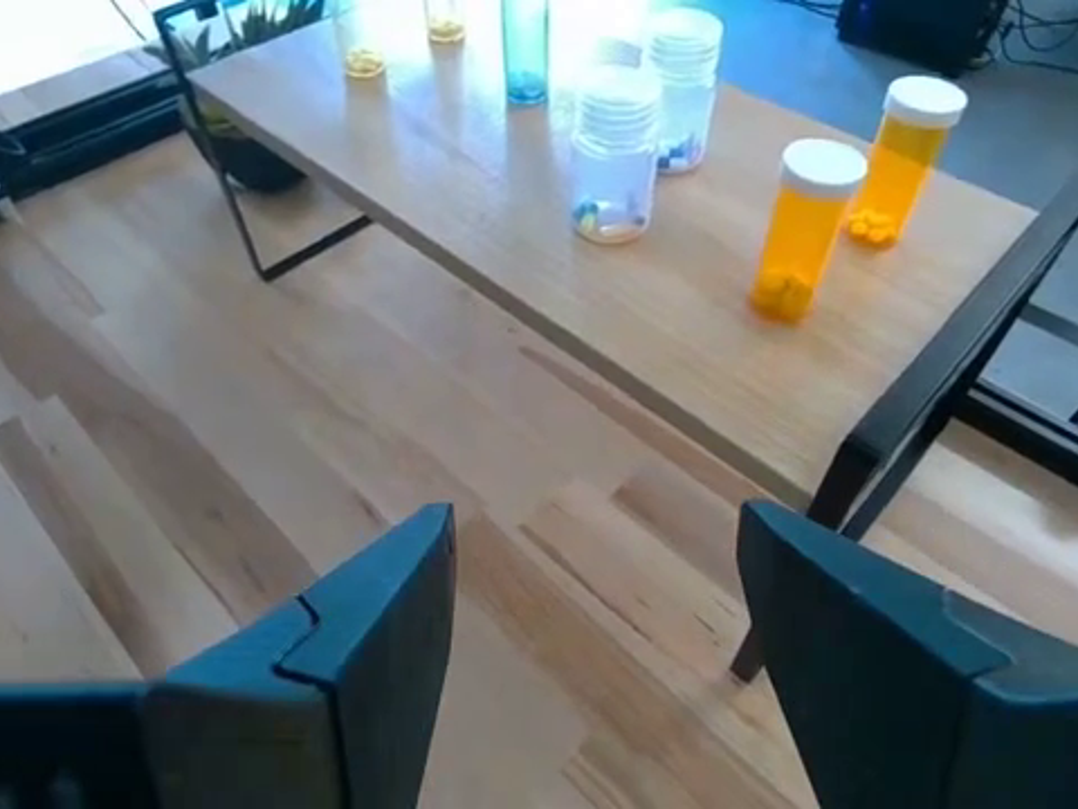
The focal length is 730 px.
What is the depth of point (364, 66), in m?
0.395
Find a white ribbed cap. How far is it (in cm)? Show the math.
Position in the image: (926, 102)
Endpoints: (885, 102), (966, 102)
Apparent size = 966 − 885 = 81 px
Actual size ≈ 2.8 cm
Distance = focal length × actual size / apparent size = 730 × 2.8 / 81 = 25.2 cm
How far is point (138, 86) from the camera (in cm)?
63.7
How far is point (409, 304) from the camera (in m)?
0.493
